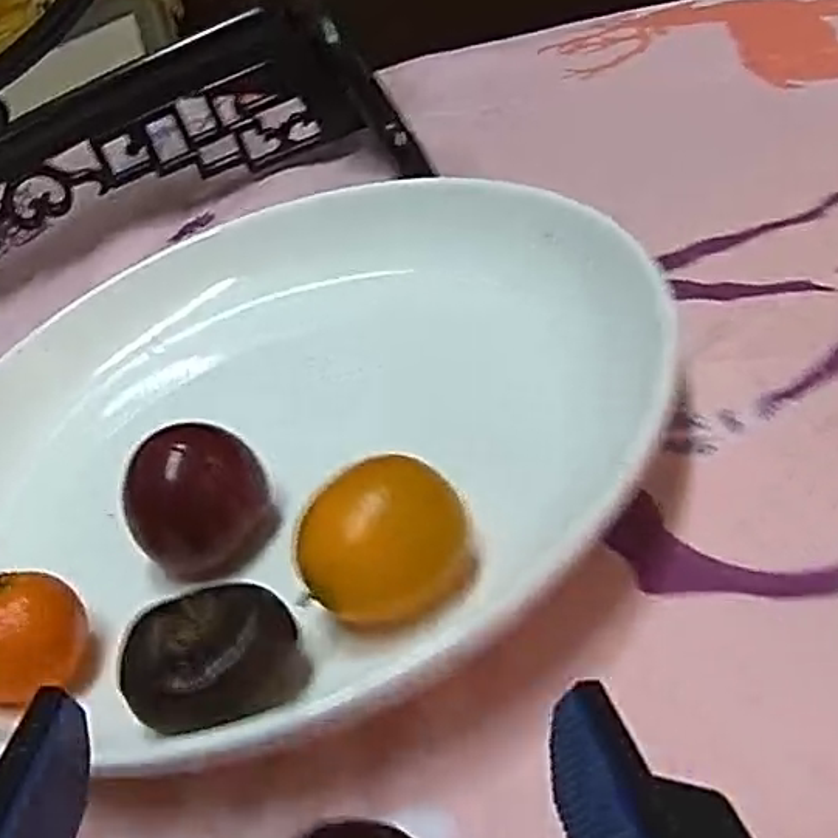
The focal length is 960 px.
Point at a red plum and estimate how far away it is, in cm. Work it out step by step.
Pixel: (195, 496)
Edge pixels: (130, 533), (262, 467)
Span in the image = √((262 − 130)² + (533 − 467)²) = 148 px
True span ≈ 4.0 cm
Distance = focal length × true span / span in the image = 960 × 4.0 / 148 = 25.9 cm
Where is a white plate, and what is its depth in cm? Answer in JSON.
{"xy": [417, 287], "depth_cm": 33.4}
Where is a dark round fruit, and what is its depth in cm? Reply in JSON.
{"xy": [214, 657], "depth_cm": 20.2}
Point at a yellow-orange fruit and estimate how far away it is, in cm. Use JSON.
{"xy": [384, 535], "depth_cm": 20.7}
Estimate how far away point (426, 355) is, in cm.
30.8
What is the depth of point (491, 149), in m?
0.429
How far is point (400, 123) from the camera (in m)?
0.432
